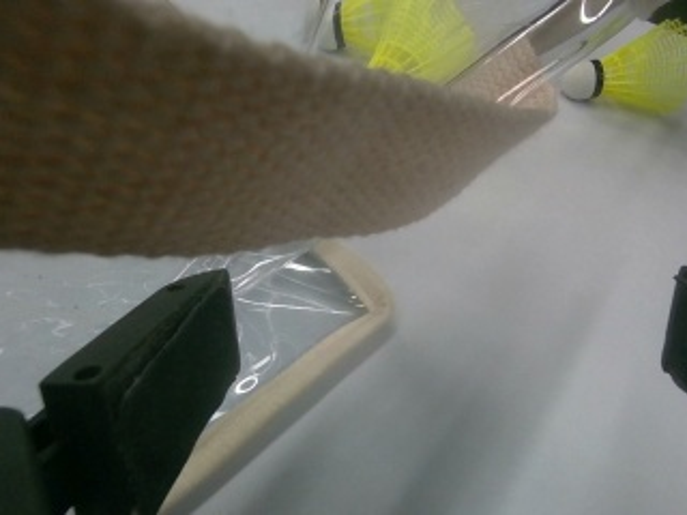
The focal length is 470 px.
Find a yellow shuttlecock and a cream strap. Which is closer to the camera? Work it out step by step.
Yellow shuttlecock: at (642, 76), depth ≈ 32.1 cm
Cream strap: at (155, 136), depth ≈ 3.1 cm
Comparison: 3.1 < 32.1
Closer to the camera: cream strap
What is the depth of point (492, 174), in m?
0.253
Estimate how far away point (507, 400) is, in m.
0.163
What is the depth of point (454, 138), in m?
0.058
